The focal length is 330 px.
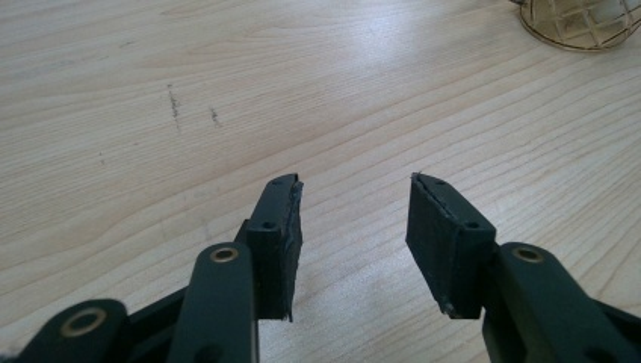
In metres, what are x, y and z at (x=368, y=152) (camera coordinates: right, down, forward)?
(0.025, -0.016, 0.176)

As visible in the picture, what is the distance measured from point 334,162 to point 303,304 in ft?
0.239

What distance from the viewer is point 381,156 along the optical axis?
174 mm

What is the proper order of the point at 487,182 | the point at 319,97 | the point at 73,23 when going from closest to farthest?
the point at 487,182
the point at 319,97
the point at 73,23

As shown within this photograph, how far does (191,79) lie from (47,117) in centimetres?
8.5

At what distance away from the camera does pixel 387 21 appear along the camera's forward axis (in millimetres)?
234

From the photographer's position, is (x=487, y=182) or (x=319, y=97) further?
(x=319, y=97)

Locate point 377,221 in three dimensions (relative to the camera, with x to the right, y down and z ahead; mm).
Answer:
(26, 19, 155)

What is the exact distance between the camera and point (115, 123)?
0.190m

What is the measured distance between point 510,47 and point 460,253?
0.662 feet

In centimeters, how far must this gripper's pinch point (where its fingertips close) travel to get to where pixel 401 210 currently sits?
5.3

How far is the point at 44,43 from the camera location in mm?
229

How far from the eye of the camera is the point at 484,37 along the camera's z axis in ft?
0.733

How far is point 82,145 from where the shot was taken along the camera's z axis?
7.15 inches

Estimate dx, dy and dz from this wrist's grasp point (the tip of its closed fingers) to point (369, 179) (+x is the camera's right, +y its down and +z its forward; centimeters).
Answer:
(1.5, -0.9, 5.4)

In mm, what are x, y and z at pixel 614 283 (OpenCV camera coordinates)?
(124, 43, 137)

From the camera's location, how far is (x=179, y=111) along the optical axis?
0.634ft

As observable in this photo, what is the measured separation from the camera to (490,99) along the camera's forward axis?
19.4 cm

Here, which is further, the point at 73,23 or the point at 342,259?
the point at 73,23

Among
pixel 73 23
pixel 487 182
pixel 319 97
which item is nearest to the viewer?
pixel 487 182

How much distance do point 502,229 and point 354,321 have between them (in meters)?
0.081

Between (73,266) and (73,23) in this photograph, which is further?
(73,23)

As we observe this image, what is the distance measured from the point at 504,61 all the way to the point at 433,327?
0.572 feet

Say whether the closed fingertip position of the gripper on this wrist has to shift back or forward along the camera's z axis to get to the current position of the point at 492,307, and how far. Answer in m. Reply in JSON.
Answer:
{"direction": "back", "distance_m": 0.043}

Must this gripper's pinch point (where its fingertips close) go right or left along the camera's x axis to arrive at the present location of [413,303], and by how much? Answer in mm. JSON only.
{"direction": "right", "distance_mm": 29}

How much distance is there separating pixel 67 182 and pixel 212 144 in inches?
3.00

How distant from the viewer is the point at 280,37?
0.746 feet
